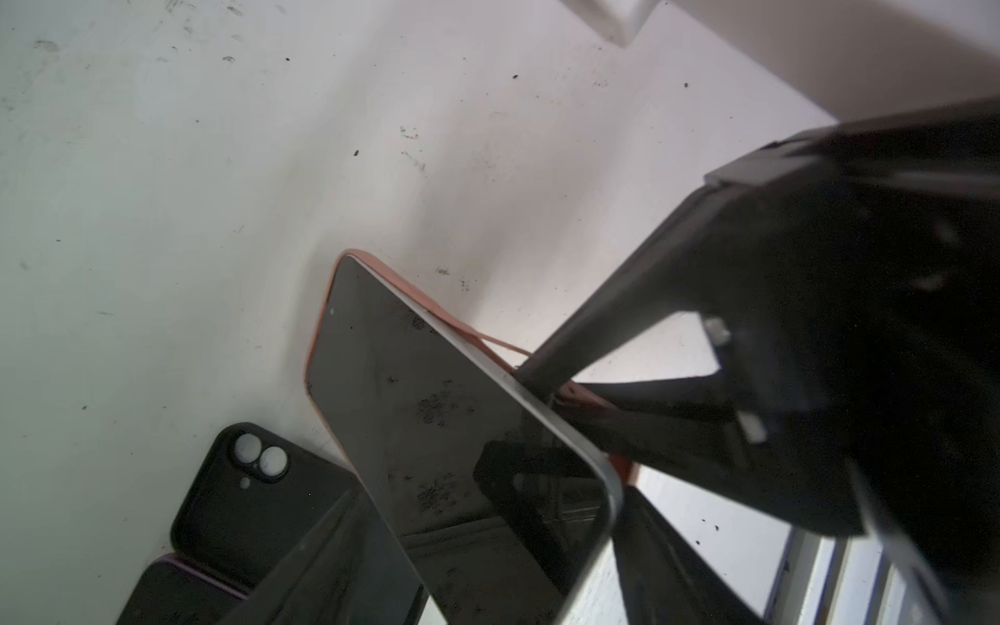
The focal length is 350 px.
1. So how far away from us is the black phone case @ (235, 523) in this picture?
The black phone case @ (235, 523) appears at a camera distance of 206 millimeters.
